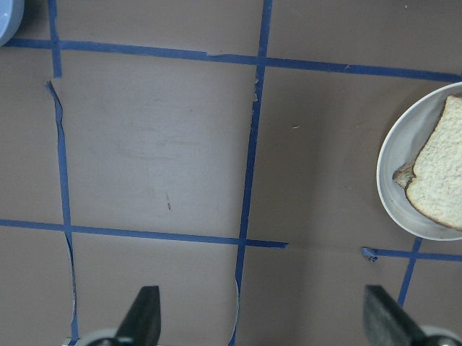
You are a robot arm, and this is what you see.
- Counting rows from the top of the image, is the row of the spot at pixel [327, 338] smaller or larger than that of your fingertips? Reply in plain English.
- The row number is larger for the spot at pixel [327, 338].
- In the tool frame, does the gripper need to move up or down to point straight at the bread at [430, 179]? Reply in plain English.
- In the gripper's frame, the vertical direction toward the bread at [430, 179] is up.
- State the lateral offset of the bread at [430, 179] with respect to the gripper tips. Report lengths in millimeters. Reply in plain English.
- Measured sideways from the fingers, the position of the bread at [430, 179] is 220 mm to the right.
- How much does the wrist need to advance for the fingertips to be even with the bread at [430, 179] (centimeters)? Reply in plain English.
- Along the tool axis, the bread at [430, 179] sits beyond the tool tip by 24.2 cm.
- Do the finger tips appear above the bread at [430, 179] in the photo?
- No.
